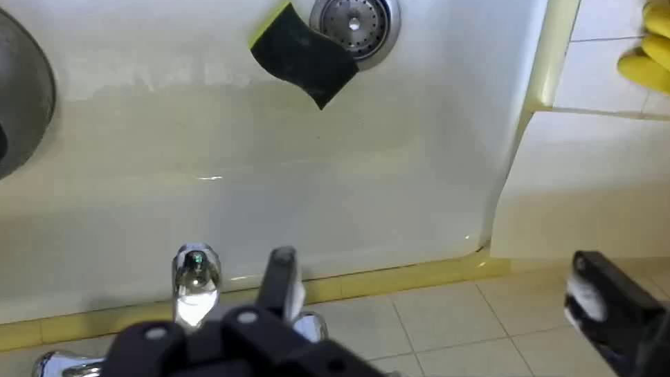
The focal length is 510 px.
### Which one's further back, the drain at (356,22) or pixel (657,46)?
drain at (356,22)

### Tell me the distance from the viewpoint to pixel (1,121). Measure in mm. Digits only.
477

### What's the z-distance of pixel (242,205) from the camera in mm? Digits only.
658

